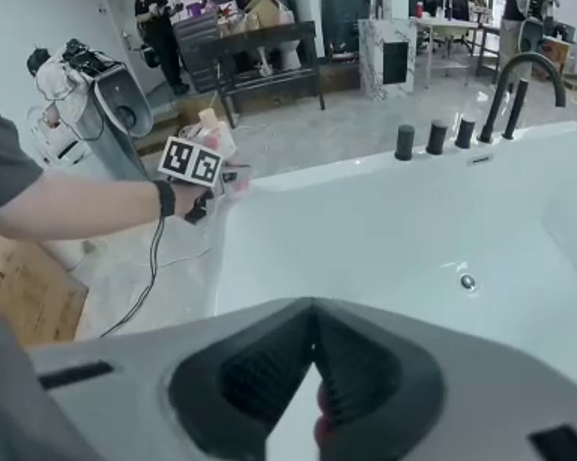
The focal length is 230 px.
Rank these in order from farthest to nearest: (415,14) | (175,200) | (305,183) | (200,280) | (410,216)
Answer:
(415,14) → (200,280) → (410,216) → (305,183) → (175,200)

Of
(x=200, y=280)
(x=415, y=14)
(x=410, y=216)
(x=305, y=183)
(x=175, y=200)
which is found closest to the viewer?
(x=175, y=200)

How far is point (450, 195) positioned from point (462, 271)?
0.351 metres

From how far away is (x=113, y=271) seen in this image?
1350 millimetres

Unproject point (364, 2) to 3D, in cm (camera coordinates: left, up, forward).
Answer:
(-76.5, 246.7, 162.4)

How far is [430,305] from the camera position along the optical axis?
0.711 m

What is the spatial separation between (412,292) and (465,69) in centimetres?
356.7

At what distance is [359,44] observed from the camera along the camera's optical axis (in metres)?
1.824

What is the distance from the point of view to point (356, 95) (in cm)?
212.3

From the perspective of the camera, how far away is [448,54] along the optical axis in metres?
1.936

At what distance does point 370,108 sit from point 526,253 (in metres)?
1.805

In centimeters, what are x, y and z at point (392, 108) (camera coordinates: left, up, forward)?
(-99.6, 115.7, 182.9)

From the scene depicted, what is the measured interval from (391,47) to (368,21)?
1.080 ft

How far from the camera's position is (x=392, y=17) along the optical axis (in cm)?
156.6

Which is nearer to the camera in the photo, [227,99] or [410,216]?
[410,216]

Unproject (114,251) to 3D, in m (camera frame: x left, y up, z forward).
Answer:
(1.220, -0.186, 1.451)

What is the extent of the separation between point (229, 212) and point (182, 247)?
39.20 inches

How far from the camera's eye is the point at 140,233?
150.9cm

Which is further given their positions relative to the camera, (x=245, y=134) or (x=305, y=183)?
(x=245, y=134)

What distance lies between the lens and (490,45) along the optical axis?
1849 millimetres

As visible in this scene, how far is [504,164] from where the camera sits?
0.502 m

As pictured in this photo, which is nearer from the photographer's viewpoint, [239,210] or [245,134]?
[239,210]

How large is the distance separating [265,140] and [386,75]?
4.496ft
